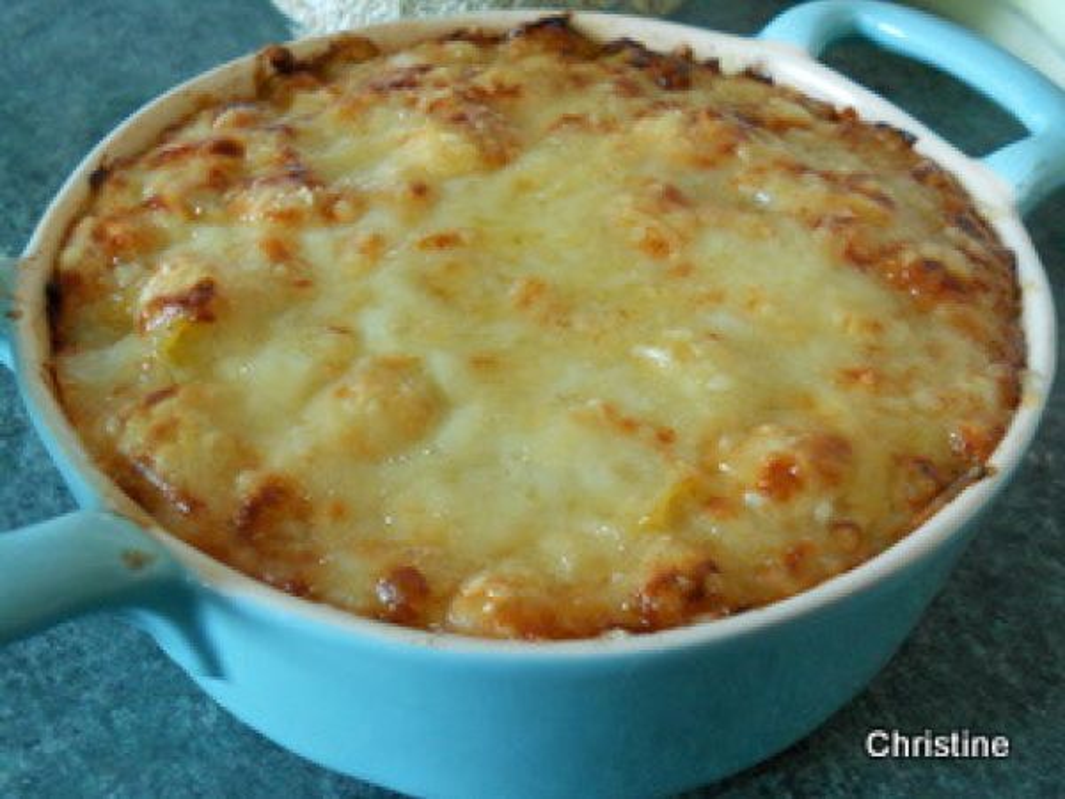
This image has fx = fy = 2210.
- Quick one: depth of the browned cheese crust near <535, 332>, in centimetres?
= 45.9
